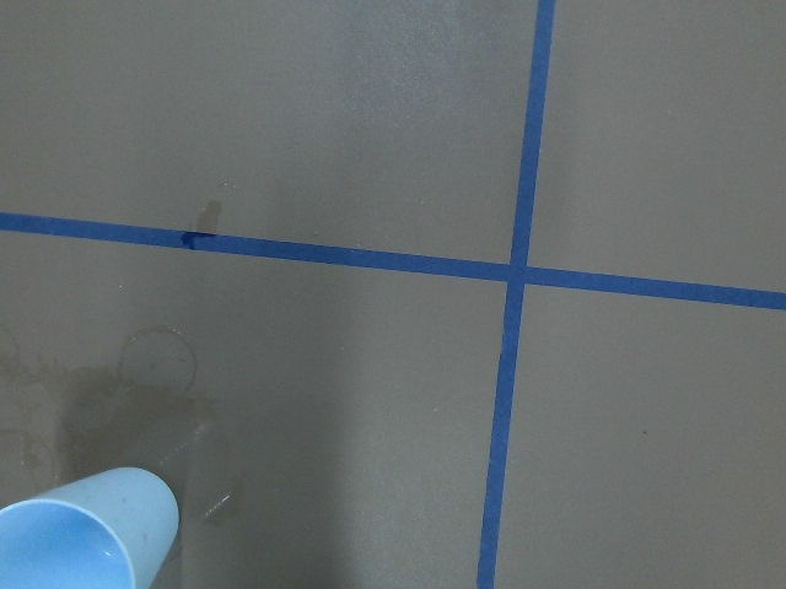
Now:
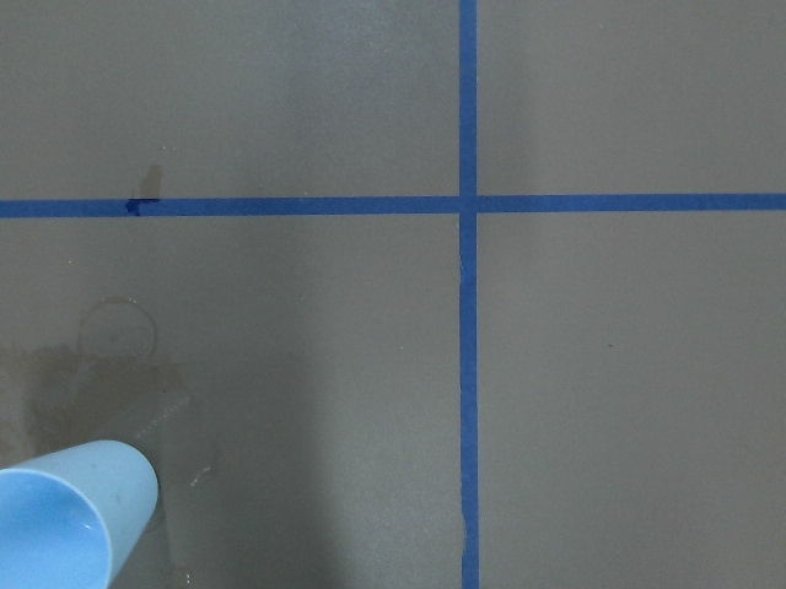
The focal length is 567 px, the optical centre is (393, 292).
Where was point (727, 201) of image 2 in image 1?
[779, 299]
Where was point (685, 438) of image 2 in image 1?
[713, 534]
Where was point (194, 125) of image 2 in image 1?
[258, 168]
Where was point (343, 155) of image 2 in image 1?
[399, 212]
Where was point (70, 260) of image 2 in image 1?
[121, 286]
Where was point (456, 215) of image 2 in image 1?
[504, 283]
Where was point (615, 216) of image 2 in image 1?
[664, 302]
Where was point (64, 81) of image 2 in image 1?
[138, 112]
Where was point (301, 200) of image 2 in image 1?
[353, 252]
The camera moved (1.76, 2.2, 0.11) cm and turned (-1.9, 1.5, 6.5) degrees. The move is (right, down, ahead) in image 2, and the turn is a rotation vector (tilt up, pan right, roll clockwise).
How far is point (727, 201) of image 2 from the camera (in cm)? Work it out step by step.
Match in image 1: (779, 299)
Lens distortion: small
Corrected for the turn = (779, 299) rotated by (1.9, -1.5, -6.5) degrees = (755, 238)
Disparity in y = 238 - 201 = 37 px
Pixels from centre = 238 - 292 = -54 px
Depth = (focal length · move down - pixels from centre · move ahead) / disparity = (567 · 2.2 - (-54) · 0.11) / 37 = (1247.4 - (-5.94)) / 37 = 1253.34 / 37 = 33.9 cm
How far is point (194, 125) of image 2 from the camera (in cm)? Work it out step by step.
Match in image 1: (258, 168)
Lens distortion: small
Corrected for the turn = (258, 168) rotated by (1.9, -1.5, -6.5) degrees = (227, 164)
Disparity in y = 164 - 125 = 39 px
Pixels from centre = 164 - 292 = -128 px
Depth = (focal length · move down - pixels from centre · move ahead) / disparity = (567 · 2.2 - (-128) · 0.11) / 39 = (1247.4 - (-14.08)) / 39 = 1261.48 / 39 = 32.3 cm
